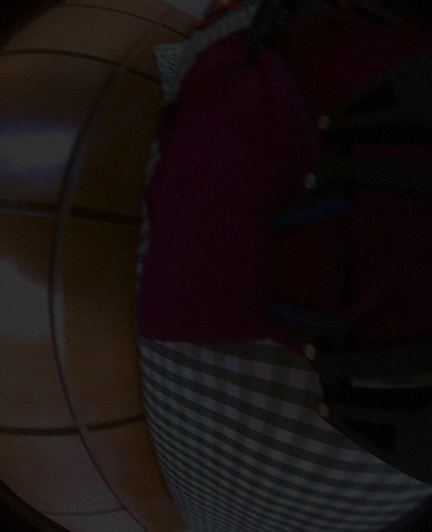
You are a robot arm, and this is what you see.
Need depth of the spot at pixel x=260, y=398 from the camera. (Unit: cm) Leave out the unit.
12.5
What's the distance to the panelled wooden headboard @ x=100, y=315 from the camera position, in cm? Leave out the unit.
28.7
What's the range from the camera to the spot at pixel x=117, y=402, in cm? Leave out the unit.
28.2
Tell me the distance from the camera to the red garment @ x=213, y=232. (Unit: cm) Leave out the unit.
13.1
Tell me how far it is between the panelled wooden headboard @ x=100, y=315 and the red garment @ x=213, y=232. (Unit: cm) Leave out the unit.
27.0
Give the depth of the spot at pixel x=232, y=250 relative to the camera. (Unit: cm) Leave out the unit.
12.6
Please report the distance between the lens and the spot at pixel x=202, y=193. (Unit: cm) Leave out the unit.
13.9
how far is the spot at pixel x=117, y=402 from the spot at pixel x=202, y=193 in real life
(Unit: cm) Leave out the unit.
38.4
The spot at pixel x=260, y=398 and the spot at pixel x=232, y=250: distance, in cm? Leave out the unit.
10.9
